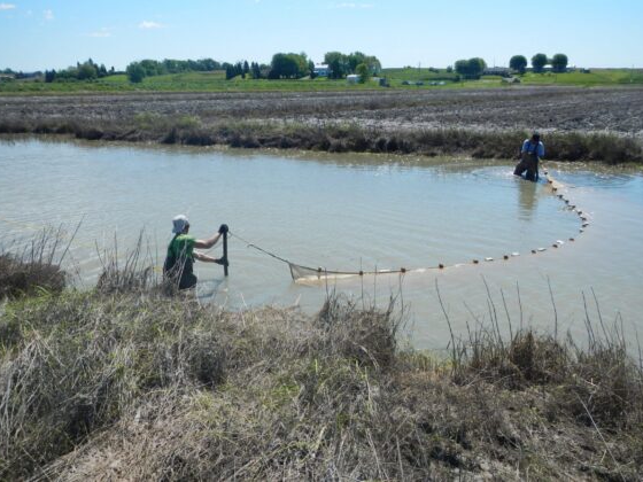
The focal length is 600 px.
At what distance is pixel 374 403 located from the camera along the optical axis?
4002 mm

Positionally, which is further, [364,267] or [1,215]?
[1,215]

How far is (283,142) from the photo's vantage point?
24822 mm

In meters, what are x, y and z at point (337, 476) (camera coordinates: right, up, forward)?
(0.09, -1.32, 3.34)

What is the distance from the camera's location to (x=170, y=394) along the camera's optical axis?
4022 millimetres

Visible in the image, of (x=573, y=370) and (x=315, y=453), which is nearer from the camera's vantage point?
(x=315, y=453)

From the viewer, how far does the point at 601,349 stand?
479 cm

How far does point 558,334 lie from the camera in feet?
23.3

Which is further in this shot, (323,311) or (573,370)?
(323,311)

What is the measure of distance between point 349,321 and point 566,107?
146ft

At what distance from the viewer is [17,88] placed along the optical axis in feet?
232

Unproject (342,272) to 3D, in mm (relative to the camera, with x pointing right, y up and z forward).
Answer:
(325, -483, 9123)

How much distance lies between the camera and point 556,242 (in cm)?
1113

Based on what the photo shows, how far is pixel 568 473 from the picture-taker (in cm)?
372

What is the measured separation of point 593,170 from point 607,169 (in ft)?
1.78

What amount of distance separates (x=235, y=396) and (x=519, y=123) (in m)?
32.0

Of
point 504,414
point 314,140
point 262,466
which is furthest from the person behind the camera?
point 314,140

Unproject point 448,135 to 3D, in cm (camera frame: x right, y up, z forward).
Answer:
(495, 410, 2322)

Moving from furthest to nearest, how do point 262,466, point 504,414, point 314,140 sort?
1. point 314,140
2. point 504,414
3. point 262,466

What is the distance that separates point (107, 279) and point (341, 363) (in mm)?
2870

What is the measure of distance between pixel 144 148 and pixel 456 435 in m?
23.3

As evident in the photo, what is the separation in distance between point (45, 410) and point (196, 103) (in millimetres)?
47886

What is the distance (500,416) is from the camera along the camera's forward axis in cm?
415
